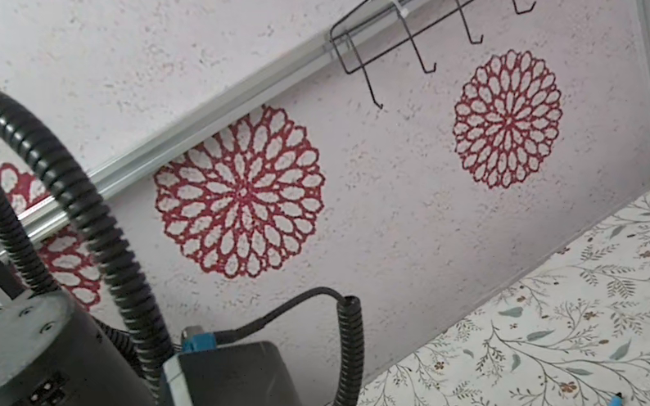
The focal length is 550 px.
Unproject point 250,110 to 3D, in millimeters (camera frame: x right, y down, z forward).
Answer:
(-82, -93, 642)

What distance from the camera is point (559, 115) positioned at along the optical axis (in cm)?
79.5

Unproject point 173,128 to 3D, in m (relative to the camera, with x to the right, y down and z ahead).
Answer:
(-0.165, -0.073, 0.629)

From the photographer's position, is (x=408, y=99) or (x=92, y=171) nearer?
(x=92, y=171)

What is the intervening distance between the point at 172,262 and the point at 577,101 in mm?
595

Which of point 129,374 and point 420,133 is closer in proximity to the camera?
point 129,374

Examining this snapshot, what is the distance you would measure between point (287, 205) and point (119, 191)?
199 millimetres

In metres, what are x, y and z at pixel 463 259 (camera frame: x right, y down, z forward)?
(0.205, 0.081, 0.798)

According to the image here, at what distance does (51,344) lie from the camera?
185mm

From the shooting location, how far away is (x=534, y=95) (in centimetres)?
77.7

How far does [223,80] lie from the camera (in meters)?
0.659

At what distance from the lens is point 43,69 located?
606mm

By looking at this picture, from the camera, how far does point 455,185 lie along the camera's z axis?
0.770 meters

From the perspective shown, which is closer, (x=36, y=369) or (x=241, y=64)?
(x=36, y=369)

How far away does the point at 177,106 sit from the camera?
2.131ft

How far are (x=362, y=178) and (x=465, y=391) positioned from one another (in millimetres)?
285

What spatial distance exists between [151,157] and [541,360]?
484 millimetres

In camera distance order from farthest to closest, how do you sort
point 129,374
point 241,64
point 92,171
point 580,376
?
point 241,64 > point 92,171 > point 580,376 > point 129,374

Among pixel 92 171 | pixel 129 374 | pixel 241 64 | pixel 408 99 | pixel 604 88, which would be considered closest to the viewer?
pixel 129 374

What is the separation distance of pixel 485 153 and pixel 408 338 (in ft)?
0.888

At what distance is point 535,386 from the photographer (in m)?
0.562

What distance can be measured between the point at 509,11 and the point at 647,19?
21.5 centimetres

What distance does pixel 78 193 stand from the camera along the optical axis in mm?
142
